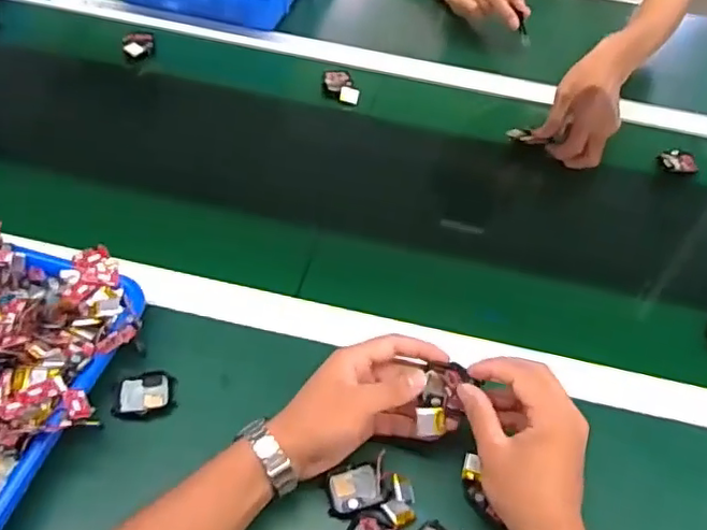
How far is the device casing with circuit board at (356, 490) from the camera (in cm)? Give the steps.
Endpoints: (327, 488), (385, 488)
True span ≈ 4.5 cm
Span in pixels = 385 - 327 = 58 px
Focal length ≈ 630 px
Depth = focal length × true span / span in pixels = 630 × 4.5 / 58 = 48.9 cm
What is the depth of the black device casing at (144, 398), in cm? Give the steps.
Endpoints: (117, 396), (173, 395)
True span ≈ 4.7 cm
Span in pixels = √((173 - 117)² + (396 - 395)²) = 56 px
Depth = focal length × true span / span in pixels = 630 × 4.7 / 56 = 52.9 cm
